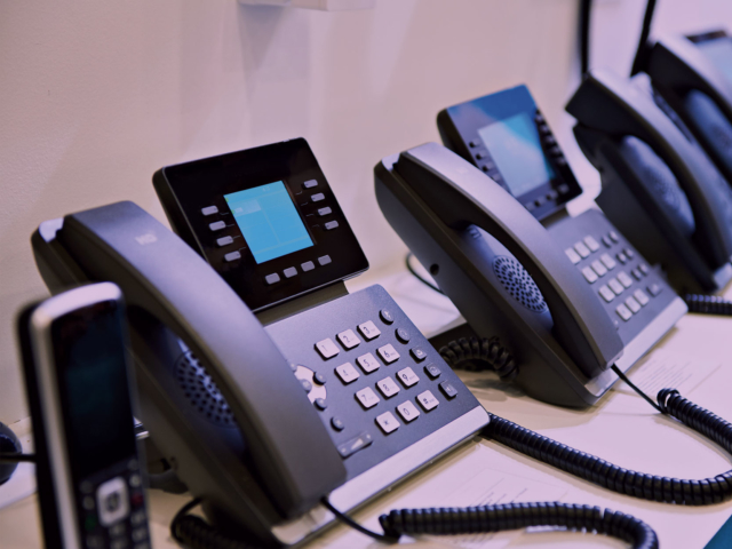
### Can you tell how far the phone display screen located at [93, 387] is from the camera (centimeters)? Digits only.
48.1

### What is the depth value of the point at [236, 451] (centimeters)? Digits only.
57.1

### From where the camera stands, is the point at [61, 466] or the desk phone located at [249, 372] closer?
point at [61, 466]

### how far between the desk phone located at [249, 372] and the phone display screen located at [93, 387]
Give it in centimeters. Digits only.
9.4

### What's the distance to the black phone handset located at [215, 353] from the camera position (centimeters)? Digits only.
55.2

### How far does the point at [272, 47] lie from the point of view of this shot (centimeters)? Digits only.
79.7

